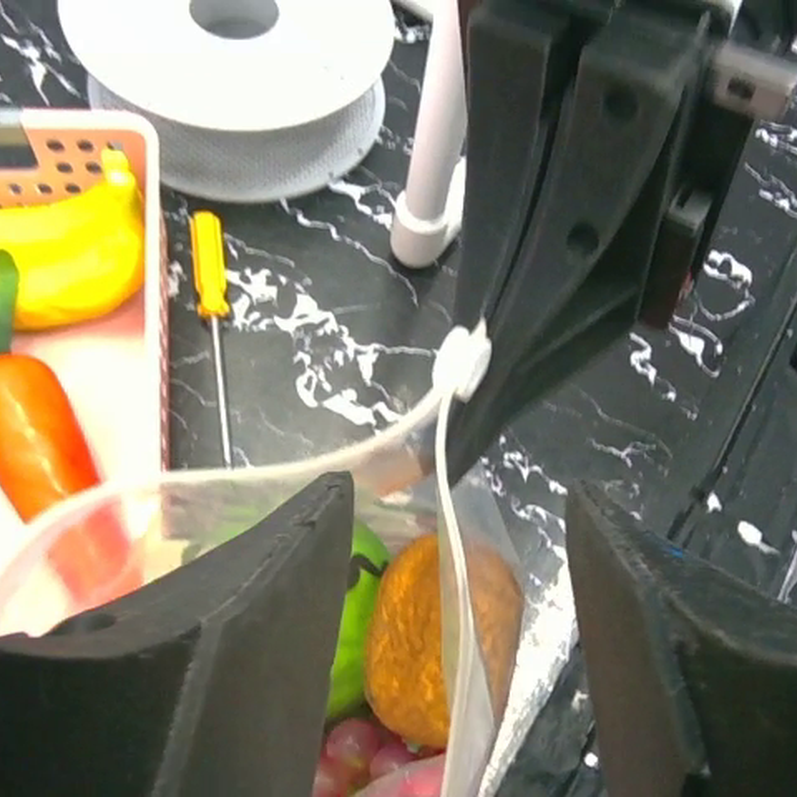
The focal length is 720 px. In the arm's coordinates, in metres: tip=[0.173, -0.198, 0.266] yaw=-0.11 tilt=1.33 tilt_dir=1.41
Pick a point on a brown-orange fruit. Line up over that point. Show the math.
Brown-orange fruit: pixel (432, 640)
Going straight down, the gripper lands at: (403, 580)
Gap right in the picture: about 0.010 m
Gap up in the picture: about -0.018 m
Picture right, in the arm's axes = (cos(yaw), sin(yaw)) = (cos(-0.11), sin(-0.11)) = (0.994, -0.110)
Picture up, in the arm's axes = (-sin(yaw), cos(yaw)) = (0.110, 0.994)
Move = gap right * picture right + gap up * picture up = 0.010 * (0.994, -0.110) + (-0.018) * (0.110, 0.994) = (0.008, -0.019) m
Target = tip + move = (0.173, -0.198) + (0.008, -0.019) = (0.181, -0.217) m
Distance to move = sqrt(0.008^2 + (-0.019)^2) = 0.021 m
Lined up before the move (within 0.02 m)? 0.021 >= 0.02, so no
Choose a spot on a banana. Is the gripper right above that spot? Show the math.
Banana: pixel (58, 249)
Going straight down, the gripper lands at: (403, 580)
Gap right in the picture: about -0.178 m
Gap up in the picture: about 0.189 m
Picture right, in the arm's axes = (cos(yaw), sin(yaw)) = (cos(-0.11), sin(-0.11)) = (0.994, -0.110)
Picture up, in the arm's axes = (-sin(yaw), cos(yaw)) = (0.110, 0.994)
Move = gap right * picture right + gap up * picture up = -0.178 * (0.994, -0.110) + 0.189 * (0.110, 0.994) = (-0.156, 0.207) m
Target = tip + move = (0.173, -0.198) + (-0.156, 0.207) = (0.017, 0.009) m
Distance to move = sqrt((-0.156)^2 + 0.207^2) = 0.259 m
Lined up (within 0.02 m)? 0.259 >= 0.02, so no
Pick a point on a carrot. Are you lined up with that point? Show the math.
Carrot: pixel (25, 432)
Going straight down, the gripper lands at: (403, 580)
Gap right in the picture: about -0.170 m
Gap up in the picture: about 0.086 m
Picture right, in the arm's axes = (cos(yaw), sin(yaw)) = (cos(-0.11), sin(-0.11)) = (0.994, -0.110)
Picture up, in the arm's axes = (-sin(yaw), cos(yaw)) = (0.110, 0.994)
Move = gap right * picture right + gap up * picture up = -0.170 * (0.994, -0.110) + 0.086 * (0.110, 0.994) = (-0.160, 0.104) m
Target = tip + move = (0.173, -0.198) + (-0.160, 0.104) = (0.013, -0.094) m
Distance to move = sqrt((-0.160)^2 + 0.104^2) = 0.191 m
Lined up (within 0.02 m)? 0.191 >= 0.02, so no
